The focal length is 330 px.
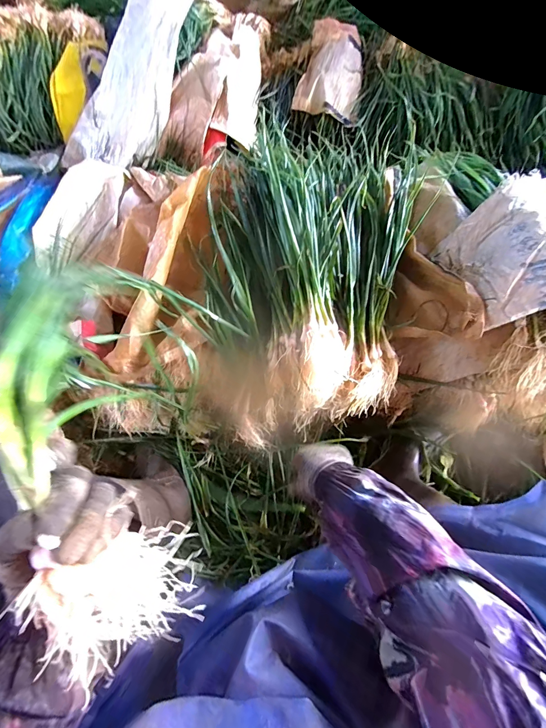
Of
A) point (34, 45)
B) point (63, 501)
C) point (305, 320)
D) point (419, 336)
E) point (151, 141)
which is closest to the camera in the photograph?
point (63, 501)

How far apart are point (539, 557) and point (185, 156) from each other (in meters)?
1.230

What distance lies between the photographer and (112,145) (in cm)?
98.8

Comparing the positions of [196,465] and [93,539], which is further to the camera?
[196,465]

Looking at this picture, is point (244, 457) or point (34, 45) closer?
point (244, 457)

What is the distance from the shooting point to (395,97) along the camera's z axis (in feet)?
3.684

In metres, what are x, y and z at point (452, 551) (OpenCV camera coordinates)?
(0.161, 0.168, 0.300)

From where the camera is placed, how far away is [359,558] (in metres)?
0.334

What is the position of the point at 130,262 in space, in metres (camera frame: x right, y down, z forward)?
(-0.290, -0.206, 0.680)

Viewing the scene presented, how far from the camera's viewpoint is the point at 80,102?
1107 millimetres

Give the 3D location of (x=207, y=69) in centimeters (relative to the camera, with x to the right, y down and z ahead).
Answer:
(-19.1, -85.6, 97.2)

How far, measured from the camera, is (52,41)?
1187mm

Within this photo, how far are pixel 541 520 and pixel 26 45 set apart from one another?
1915mm

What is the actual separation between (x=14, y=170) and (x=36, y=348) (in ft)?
2.995

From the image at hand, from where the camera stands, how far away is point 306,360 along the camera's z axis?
1.777ft

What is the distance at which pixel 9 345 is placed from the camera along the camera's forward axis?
27.2 cm

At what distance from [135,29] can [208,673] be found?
150.4 cm

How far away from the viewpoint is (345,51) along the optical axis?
47.53 inches

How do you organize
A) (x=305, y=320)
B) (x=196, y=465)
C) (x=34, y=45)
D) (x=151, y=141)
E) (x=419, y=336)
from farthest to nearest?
(x=34, y=45)
(x=151, y=141)
(x=196, y=465)
(x=419, y=336)
(x=305, y=320)

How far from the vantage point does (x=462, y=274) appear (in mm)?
639

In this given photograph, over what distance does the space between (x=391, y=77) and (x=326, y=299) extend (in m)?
1.089

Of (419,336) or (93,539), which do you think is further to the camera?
(419,336)

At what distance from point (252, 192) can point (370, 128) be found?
2.311 ft
